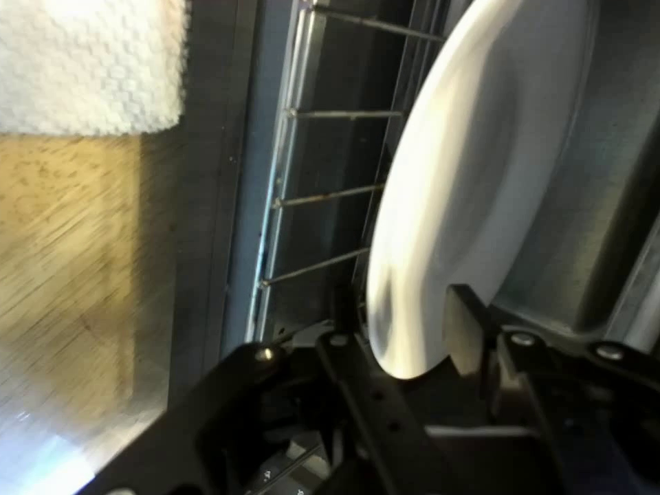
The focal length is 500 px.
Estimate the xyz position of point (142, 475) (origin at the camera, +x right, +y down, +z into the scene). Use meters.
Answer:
(-0.031, 0.037, 0.081)

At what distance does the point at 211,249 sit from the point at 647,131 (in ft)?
0.954

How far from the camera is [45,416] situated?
20.3 cm

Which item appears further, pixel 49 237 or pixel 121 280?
pixel 121 280

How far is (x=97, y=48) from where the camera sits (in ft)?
0.477

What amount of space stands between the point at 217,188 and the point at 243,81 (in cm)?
4.1

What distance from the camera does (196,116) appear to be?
0.575ft

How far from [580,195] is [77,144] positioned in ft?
1.030

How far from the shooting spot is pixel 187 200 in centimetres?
19.0

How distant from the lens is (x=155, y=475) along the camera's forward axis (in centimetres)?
8.2

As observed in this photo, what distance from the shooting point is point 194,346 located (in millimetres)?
222

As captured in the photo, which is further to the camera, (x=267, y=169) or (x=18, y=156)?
(x=267, y=169)

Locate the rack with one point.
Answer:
[343, 115]

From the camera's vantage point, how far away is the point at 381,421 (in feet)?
0.294

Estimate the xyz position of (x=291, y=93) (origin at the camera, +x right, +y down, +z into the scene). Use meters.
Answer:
(-0.014, -0.055, 0.181)

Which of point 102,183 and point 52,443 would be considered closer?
point 102,183

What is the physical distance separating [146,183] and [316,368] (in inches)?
4.62

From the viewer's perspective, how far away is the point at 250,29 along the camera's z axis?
180 millimetres
